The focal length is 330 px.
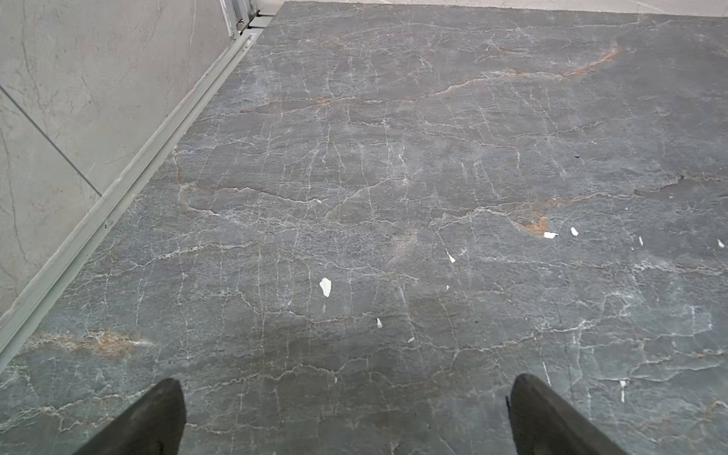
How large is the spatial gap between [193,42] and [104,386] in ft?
1.135

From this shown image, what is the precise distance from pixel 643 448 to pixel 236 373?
0.562 ft

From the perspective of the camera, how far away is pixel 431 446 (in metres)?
0.141

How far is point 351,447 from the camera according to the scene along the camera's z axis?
0.462 feet

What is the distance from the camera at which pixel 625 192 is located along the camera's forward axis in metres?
0.208

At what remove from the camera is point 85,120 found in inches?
10.32

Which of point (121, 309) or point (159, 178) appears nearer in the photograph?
point (121, 309)

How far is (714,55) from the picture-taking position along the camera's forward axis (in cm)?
28.3

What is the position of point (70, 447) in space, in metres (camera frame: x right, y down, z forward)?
(-0.129, 0.090, 0.143)

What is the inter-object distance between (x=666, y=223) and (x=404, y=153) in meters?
0.153

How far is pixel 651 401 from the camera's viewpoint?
14.8cm

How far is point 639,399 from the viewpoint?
14.8 cm

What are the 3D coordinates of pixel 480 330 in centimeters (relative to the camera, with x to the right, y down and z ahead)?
(5.6, 4.6, 16.6)

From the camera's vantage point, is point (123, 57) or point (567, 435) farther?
point (123, 57)

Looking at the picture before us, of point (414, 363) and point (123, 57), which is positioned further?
point (123, 57)

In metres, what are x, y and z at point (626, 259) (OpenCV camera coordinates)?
(0.138, 0.015, 0.184)

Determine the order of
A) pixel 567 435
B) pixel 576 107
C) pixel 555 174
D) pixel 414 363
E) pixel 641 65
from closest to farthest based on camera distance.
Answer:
pixel 567 435
pixel 414 363
pixel 555 174
pixel 576 107
pixel 641 65

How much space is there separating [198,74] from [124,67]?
100mm

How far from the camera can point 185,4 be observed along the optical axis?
13.54 inches

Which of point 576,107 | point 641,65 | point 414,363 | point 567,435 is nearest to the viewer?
point 567,435

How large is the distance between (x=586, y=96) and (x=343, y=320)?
245 millimetres

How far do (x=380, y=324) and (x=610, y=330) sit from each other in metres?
0.107

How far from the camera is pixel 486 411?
14.7 centimetres
